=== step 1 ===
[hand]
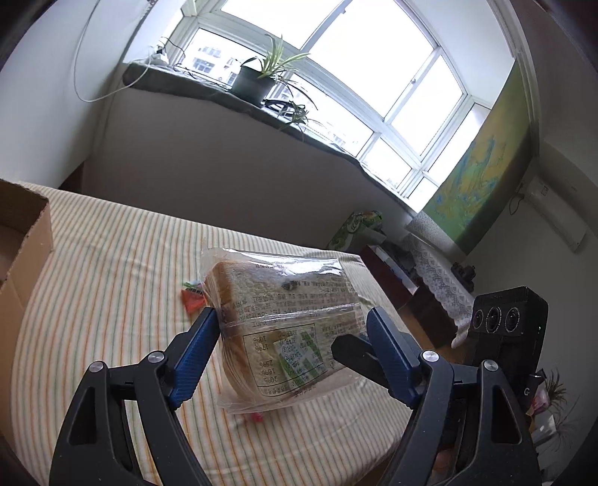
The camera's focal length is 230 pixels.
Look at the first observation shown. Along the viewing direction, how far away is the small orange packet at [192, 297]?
approx. 9.5 inches
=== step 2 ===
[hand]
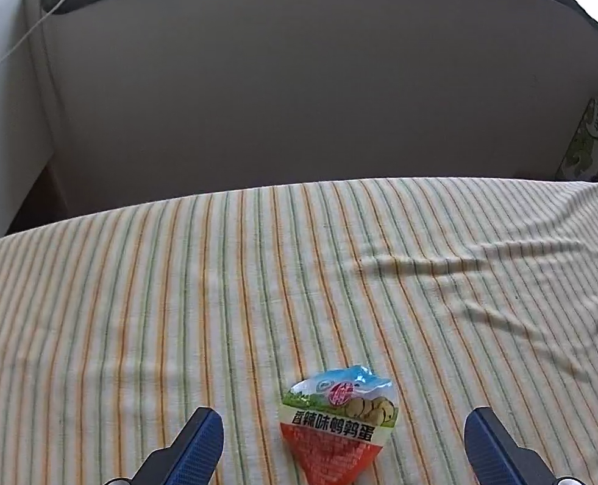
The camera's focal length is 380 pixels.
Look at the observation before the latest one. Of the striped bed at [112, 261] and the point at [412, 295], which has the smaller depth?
the striped bed at [112, 261]
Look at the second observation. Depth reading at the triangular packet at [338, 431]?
approx. 4.3 inches
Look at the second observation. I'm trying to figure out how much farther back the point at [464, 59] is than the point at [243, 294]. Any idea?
approx. 15.9 inches
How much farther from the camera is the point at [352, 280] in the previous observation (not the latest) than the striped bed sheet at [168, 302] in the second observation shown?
13.2 inches
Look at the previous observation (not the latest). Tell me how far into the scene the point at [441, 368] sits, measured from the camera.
approx. 2.5 inches
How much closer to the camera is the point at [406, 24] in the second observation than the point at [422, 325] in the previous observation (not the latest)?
30.0 inches
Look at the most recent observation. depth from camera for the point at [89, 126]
approx. 22.2 inches
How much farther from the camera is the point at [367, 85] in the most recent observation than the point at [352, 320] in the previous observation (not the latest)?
17.5 inches
